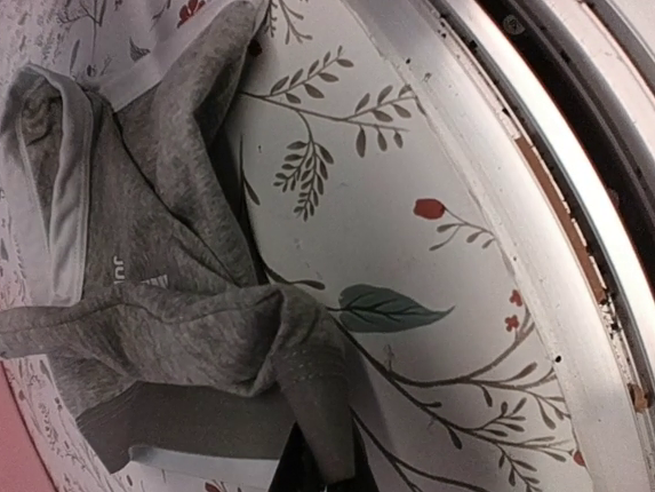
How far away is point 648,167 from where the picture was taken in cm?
7.8

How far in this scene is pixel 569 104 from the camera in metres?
0.09

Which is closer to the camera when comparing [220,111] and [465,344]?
[465,344]

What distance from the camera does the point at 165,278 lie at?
0.12 metres

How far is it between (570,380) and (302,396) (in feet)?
0.24

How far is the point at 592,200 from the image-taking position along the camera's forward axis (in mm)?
90

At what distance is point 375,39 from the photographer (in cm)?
10.9

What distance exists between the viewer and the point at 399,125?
4.22 inches

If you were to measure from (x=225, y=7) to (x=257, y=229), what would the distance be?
85mm

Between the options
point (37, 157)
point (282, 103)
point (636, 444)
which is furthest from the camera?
point (37, 157)

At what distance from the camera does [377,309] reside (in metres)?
0.11

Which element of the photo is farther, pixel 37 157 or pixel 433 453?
pixel 37 157

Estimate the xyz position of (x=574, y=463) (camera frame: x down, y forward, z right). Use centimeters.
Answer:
(6.3, 8.5, 7.1)

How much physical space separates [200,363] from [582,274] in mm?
104

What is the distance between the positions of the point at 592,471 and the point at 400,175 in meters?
0.11

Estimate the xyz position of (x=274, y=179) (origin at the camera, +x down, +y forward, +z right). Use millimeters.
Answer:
(-22, 128, -17)

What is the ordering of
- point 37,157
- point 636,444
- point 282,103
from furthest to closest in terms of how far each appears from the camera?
point 37,157 > point 282,103 > point 636,444

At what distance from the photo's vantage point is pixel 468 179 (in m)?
0.10

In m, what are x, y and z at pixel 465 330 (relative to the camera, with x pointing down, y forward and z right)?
(0.023, 0.101, 0.038)

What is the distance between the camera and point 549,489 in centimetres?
8.8

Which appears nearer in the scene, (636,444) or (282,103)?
(636,444)

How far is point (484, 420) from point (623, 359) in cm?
4.4

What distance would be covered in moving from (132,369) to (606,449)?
0.464 ft
